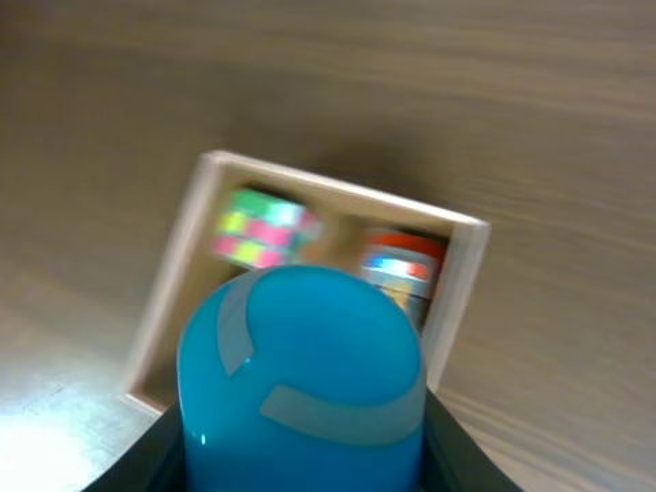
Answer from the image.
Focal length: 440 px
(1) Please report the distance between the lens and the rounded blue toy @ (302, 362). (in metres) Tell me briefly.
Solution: The distance between the lens and the rounded blue toy @ (302, 362) is 0.077 meters.
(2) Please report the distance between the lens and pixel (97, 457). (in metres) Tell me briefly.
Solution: The distance between the lens and pixel (97, 457) is 0.062 meters.
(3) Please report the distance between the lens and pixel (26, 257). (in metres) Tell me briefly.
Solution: The distance between the lens and pixel (26, 257) is 0.461 meters.
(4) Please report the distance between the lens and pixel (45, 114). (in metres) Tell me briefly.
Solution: The distance between the lens and pixel (45, 114) is 0.491 meters.
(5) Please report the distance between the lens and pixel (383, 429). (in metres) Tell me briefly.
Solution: The distance between the lens and pixel (383, 429) is 0.073 meters.
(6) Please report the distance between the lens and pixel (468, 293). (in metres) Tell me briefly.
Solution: The distance between the lens and pixel (468, 293) is 0.350 meters.
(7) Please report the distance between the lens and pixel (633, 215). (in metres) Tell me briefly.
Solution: The range from the camera to pixel (633, 215) is 0.338 meters.
